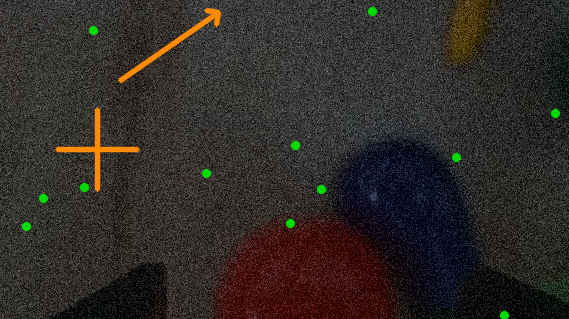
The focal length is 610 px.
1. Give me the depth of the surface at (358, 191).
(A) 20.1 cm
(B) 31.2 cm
A
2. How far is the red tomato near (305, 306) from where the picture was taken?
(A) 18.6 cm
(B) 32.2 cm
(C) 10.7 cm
A
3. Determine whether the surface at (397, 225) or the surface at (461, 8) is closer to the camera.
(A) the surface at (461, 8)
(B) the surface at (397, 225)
B
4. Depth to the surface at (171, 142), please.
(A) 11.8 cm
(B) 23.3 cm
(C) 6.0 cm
B
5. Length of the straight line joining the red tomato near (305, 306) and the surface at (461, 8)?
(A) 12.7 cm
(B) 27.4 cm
A
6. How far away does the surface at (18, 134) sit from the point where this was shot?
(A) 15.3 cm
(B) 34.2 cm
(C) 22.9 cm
C
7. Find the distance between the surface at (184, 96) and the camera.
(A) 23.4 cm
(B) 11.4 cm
A
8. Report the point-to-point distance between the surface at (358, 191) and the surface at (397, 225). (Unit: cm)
1.7 cm
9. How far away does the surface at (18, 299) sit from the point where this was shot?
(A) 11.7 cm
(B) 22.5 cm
B
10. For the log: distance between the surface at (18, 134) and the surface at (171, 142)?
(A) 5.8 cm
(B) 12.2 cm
A
